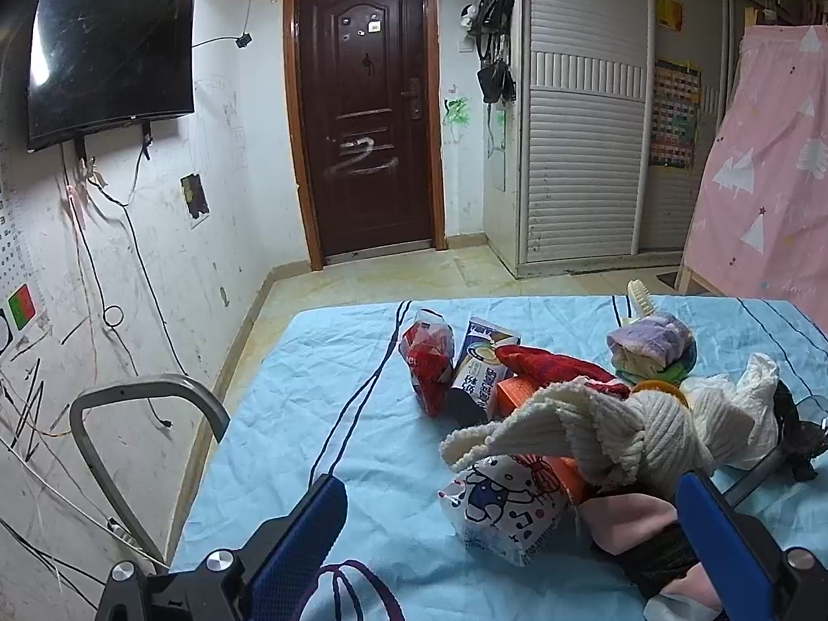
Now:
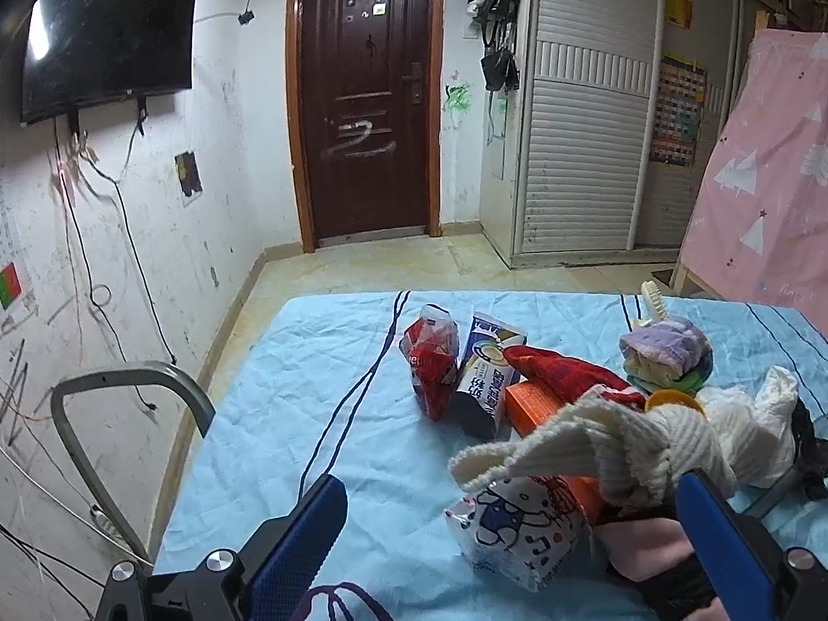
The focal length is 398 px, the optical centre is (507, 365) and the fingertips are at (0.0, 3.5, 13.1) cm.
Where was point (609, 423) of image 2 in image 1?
[579, 404]
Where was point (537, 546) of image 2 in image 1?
[520, 520]
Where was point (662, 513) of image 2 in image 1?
[636, 489]
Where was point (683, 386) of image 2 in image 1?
[667, 377]
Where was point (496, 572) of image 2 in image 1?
[485, 548]
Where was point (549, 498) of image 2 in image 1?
[532, 478]
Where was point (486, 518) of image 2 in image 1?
[474, 496]
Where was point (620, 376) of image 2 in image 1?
[607, 370]
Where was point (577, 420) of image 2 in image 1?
[548, 401]
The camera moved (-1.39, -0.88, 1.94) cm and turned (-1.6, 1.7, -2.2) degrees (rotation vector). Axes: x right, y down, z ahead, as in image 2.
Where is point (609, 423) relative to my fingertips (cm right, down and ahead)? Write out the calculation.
In image 1: (579, 404)
Lens distortion: small
With the camera's turn undone = (579, 404) rotated by (1.6, -1.7, 2.2) degrees = (565, 395)
Parallax in x = 565 - 609 = -44 px
Pixels from centre = 565 - 507 = 58 px
Depth = (focal length * move right - pixels from centre * move ahead) / parallax = (398 * (-1.39) - 58 * 1.94) / (-44) = (-553.22 - 112.52) / (-44) = -665.74 / (-44) = 15.1 cm
Right of the camera: about 4.0 cm
Down from the camera: about 2.3 cm
Offset = (right, down, depth) - fingertips = (4.0, 2.3, 15.1) - (0.0, 3.5, 13.1) = (4.0, -1.2, 2.0) cm
Would the fingertips close on that exact spot? no
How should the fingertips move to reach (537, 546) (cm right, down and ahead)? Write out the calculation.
In image 1: (520, 520)
Lens distortion: too large to triangulate
Estimated depth: about 14.9 cm
Right of the camera: about 1.2 cm
Down from the camera: about 7.3 cm
Offset = (right, down, depth) - fingertips = (1.2, 7.3, 14.9) - (0.0, 3.5, 13.1) = (1.2, 3.8, 1.8) cm
Would the fingertips close on that exact spot? no
